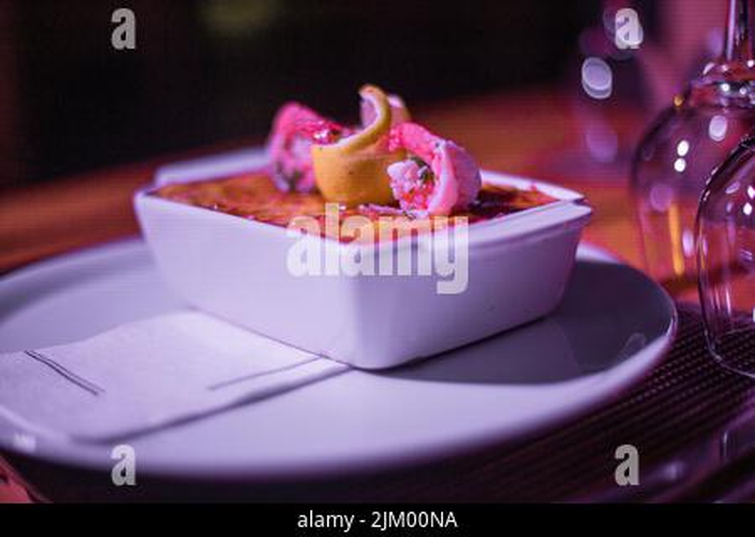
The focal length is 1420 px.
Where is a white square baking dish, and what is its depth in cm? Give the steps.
Location: (359, 302)
Edges: (155, 259), (564, 286)
Apparent span = sqrt((564 - 155)^2 + (286 - 259)^2) = 410 px
Real span ≈ 13.2 cm
Distance = focal length * real span / apparent span = 1420 * 13.2 / 410 = 45.7 cm
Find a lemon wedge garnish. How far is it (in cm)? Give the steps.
Location: (359, 160)
Edges: (341, 202), (386, 96)
Apparent span = sqrt((386 - 341)^2 + (202 - 96)^2) = 115 px
Real span ≈ 3.9 cm
Distance = focal length * real span / apparent span = 1420 * 3.9 / 115 = 48.2 cm
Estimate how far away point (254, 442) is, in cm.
38.3
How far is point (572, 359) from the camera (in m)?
0.44
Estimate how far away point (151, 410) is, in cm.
39.9
